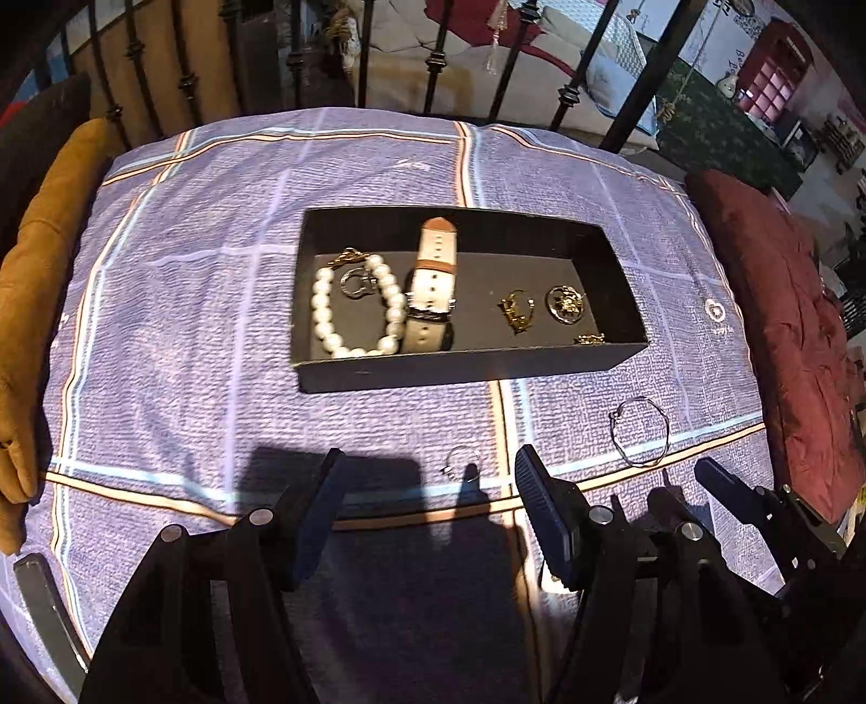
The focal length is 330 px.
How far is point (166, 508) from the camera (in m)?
0.119
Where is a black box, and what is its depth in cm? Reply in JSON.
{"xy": [506, 253], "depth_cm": 22.5}
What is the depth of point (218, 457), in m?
0.143
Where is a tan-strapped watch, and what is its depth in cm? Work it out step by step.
Pixel: (431, 297)
Opposite edges: (412, 283), (454, 288)
Span in the image = sqrt((454 - 412)^2 + (288 - 283)^2) = 42 px
Physical span ≈ 1.8 cm
Depth = focal length * physical span / span in the image = 330 * 1.8 / 42 = 14.1 cm
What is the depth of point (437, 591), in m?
0.136
